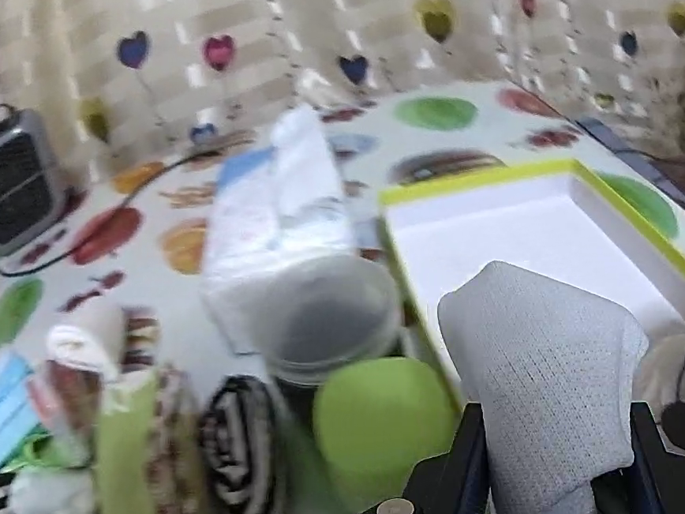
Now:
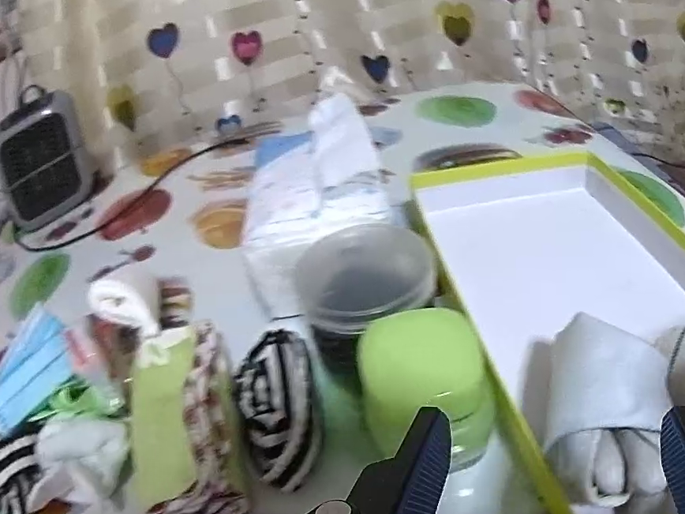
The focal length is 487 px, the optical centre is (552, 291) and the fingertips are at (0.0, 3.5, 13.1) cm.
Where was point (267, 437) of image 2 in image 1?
[231, 493]
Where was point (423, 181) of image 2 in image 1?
[394, 197]
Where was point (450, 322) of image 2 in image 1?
[412, 372]
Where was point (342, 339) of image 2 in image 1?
[301, 389]
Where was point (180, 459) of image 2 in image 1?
out of view
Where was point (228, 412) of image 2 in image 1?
[193, 463]
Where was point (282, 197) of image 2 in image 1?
[241, 226]
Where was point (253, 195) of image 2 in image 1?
[214, 221]
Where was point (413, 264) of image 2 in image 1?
[375, 301]
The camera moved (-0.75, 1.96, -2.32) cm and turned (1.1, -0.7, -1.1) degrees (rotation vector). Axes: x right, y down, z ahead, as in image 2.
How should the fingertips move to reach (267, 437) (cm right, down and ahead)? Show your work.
Same point in image 1: (231, 493)
Lens distortion: too large to triangulate
Depth ≈ 18.1 cm
Right of the camera ≈ -12.6 cm
Down from the camera ≈ 6.4 cm
Offset = (right, down, depth) − fingertips = (-12.6, 6.4, 18.1) − (0.0, 3.5, 13.1) = (-12.6, 2.9, 5.0) cm
Between the fingers? no
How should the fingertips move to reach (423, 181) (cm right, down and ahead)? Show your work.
Same point in image 1: (394, 197)
Lens distortion: small
Corrected for the turn = (394, 197) rotated by (-1.1, 0.7, 1.1) degrees = (403, 204)
Parallax in y = 204 − 181 = 23 px
Pixels from centre = 204 − 291 = -87 px
Depth = (focal length × move down − pixels from centre × move ahead) ÷ parallax = (487 × 1.96 − (-87) × (-2.32)) ÷ 23 = (954.52 − 201.84) ÷ 23 = 752.68 ÷ 23 = 32.7 cm
Right of the camera ≈ -9.1 cm
Down from the camera ≈ -7.7 cm
Offset = (right, down, depth) − fingertips = (-9.1, -7.7, 32.7) − (0.0, 3.5, 13.1) = (-9.1, -11.2, 19.6) cm
Between the fingers? no
